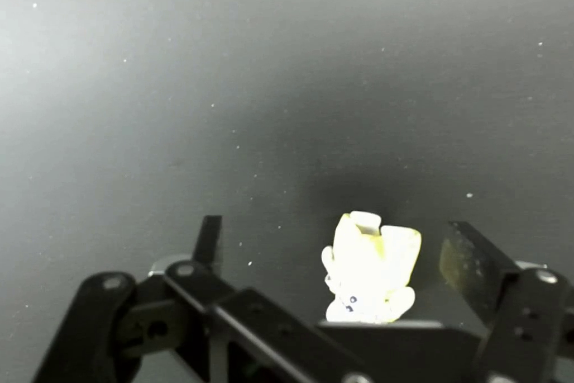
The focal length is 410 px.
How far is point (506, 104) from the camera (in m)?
0.19
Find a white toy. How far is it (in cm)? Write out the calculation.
Pixel: (371, 255)
Edge pixels: (323, 263), (411, 273)
Size in the image = √((411 - 323)² + (273 - 263)²) = 89 px
True size ≈ 4.4 cm
Depth = focal length · true size / size in the image = 410 · 4.4 / 89 = 20.3 cm
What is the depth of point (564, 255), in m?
0.22
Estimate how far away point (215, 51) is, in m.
0.20
